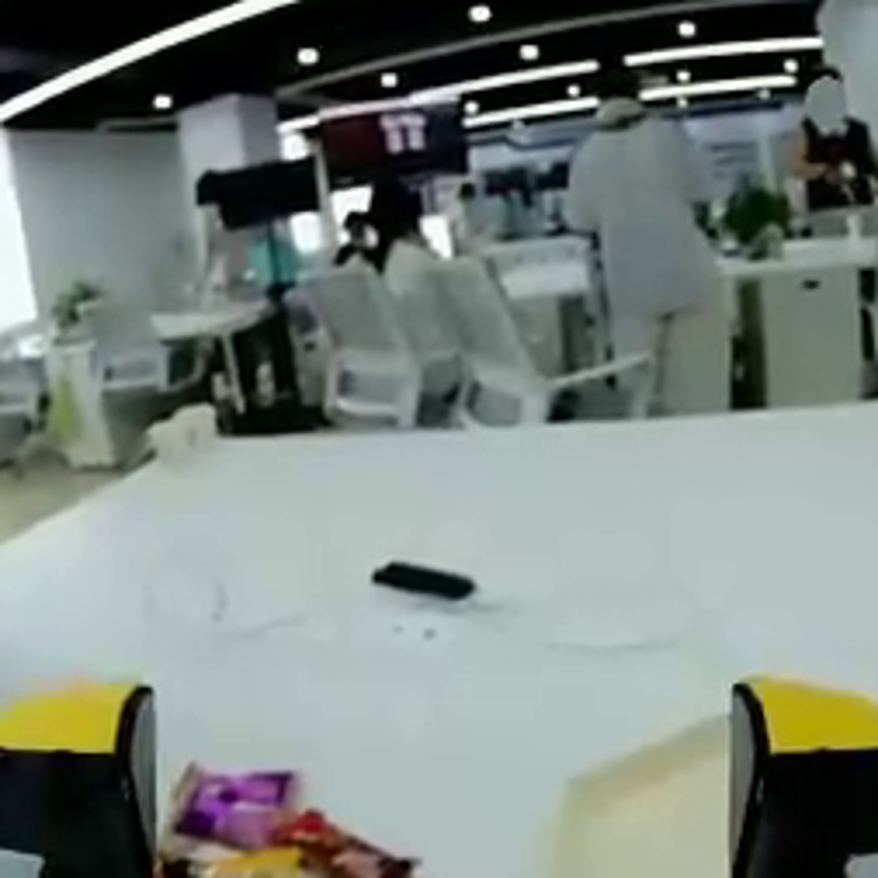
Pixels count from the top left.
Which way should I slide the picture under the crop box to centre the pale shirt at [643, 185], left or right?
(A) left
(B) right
A
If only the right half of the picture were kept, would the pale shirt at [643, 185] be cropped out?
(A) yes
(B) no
B
